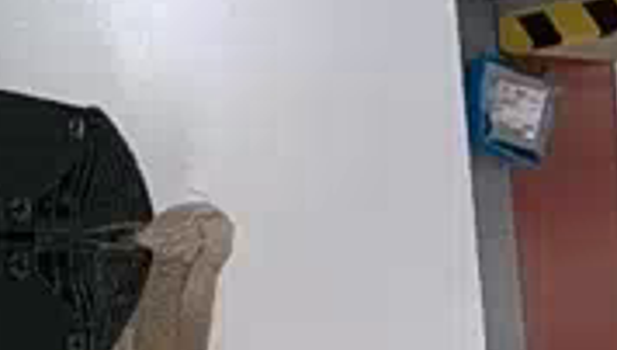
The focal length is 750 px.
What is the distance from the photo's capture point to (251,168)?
299 millimetres

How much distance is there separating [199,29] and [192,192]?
0.060 meters

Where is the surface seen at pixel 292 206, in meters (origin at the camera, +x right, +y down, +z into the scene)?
(-0.006, 0.013, 0.313)

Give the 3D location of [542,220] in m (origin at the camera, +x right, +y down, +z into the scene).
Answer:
(0.691, 0.132, 2.150)

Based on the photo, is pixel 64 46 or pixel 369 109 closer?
pixel 64 46

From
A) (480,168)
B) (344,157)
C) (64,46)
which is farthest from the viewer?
(480,168)

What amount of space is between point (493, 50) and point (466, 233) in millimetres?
1692

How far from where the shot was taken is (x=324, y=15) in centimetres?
33.4

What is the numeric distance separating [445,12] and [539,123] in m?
1.578

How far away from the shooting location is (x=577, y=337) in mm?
2287

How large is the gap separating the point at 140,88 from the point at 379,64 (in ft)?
0.422

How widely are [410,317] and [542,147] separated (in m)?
1.650

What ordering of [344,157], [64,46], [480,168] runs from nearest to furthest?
[64,46]
[344,157]
[480,168]

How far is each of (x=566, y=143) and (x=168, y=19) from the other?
2215 millimetres

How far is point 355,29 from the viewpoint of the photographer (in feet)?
1.139

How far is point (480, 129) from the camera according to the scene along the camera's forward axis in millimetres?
1833

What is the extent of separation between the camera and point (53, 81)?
0.811ft

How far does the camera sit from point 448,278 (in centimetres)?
38.5

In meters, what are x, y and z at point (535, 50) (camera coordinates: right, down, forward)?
(0.613, -0.336, 1.994)

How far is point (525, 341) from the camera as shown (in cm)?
203.1

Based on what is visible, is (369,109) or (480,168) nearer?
(369,109)

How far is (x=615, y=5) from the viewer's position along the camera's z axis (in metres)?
1.788
